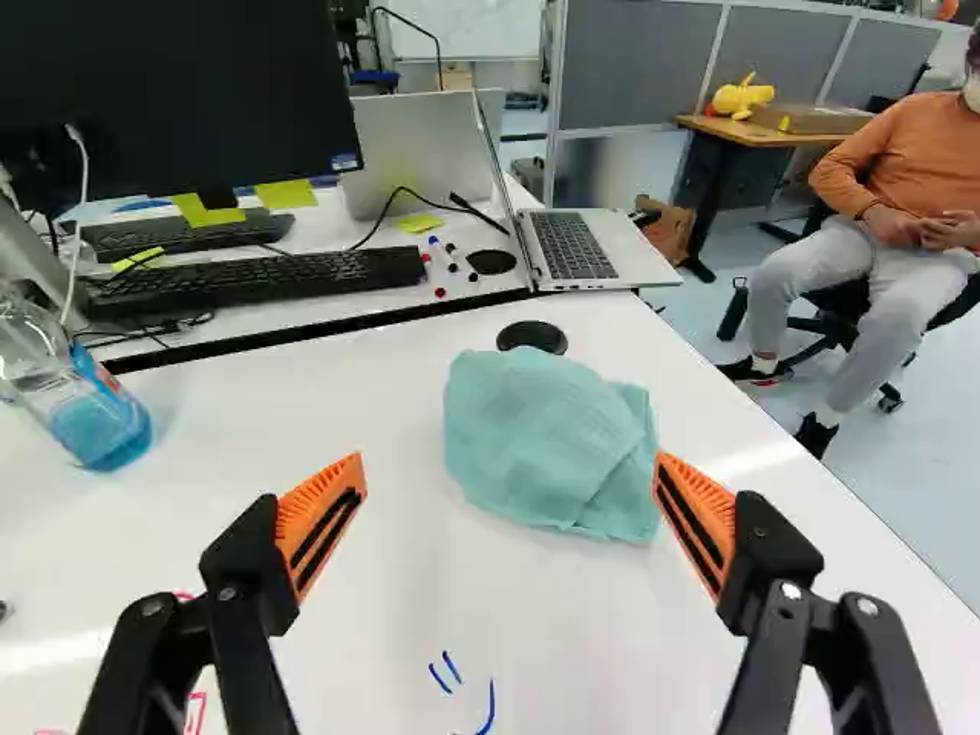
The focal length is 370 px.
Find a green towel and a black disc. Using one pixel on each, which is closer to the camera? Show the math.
Green towel: at (544, 437), depth ≈ 31.2 cm
Black disc: at (532, 336), depth ≈ 47.3 cm
Comparison: 31.2 < 47.3
Answer: green towel
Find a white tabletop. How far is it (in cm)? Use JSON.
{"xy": [369, 568], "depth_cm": 27.1}
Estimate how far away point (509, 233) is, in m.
0.696
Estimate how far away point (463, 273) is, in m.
0.585
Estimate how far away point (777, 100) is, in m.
2.019
